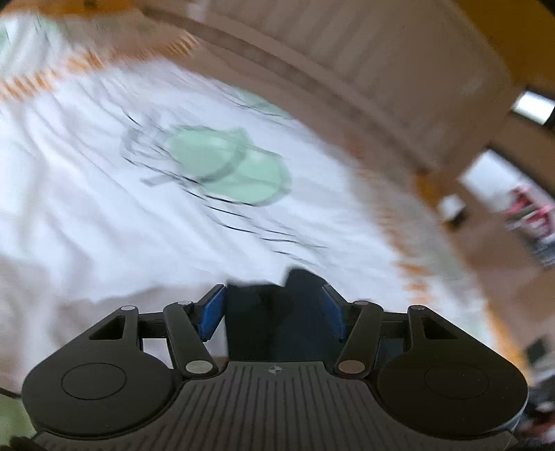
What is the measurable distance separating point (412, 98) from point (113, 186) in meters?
1.28

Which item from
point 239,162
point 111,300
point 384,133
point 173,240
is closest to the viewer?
point 111,300

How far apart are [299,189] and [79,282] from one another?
1.219ft

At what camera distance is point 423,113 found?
3.359 feet

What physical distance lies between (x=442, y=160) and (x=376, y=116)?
0.46 meters

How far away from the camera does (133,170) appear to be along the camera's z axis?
247 mm

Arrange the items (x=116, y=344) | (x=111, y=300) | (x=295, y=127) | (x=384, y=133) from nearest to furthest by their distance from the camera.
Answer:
(x=116, y=344) < (x=111, y=300) < (x=295, y=127) < (x=384, y=133)

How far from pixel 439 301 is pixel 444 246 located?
33.6 cm

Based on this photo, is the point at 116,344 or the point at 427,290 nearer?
the point at 116,344

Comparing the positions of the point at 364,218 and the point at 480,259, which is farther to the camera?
the point at 480,259

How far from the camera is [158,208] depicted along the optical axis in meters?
0.23

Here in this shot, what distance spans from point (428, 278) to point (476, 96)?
1.19 metres

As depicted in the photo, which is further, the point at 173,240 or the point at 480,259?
the point at 480,259

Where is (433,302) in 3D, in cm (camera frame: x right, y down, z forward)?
(31.2, 13.8, 42.2)

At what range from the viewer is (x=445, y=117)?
1013mm

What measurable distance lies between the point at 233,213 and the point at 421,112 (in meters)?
1.20

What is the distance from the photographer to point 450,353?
2.23 inches

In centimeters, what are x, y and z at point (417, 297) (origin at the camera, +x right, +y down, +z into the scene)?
(25.5, 11.6, 40.0)

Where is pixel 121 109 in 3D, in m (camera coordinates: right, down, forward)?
(-0.252, -0.202, 0.334)

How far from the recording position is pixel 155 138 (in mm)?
343

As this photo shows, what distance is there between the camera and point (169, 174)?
0.886ft

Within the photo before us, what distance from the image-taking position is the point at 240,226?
0.952 ft

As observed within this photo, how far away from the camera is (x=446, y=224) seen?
0.89 meters
